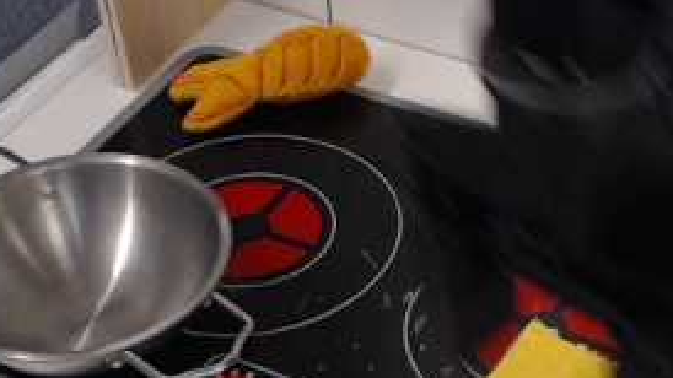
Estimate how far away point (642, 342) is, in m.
0.348
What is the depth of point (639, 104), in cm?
33.8
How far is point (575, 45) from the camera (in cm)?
31.2
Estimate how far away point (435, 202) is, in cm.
38.3
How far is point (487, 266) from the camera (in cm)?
40.3
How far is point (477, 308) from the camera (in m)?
0.409
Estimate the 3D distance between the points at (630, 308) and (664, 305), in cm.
1.2
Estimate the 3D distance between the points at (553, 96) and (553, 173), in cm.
2.7
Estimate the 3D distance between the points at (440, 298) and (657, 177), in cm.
6.8
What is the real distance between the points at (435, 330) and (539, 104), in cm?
10.4
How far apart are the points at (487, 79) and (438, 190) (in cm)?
6.3
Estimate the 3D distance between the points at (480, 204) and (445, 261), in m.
0.017
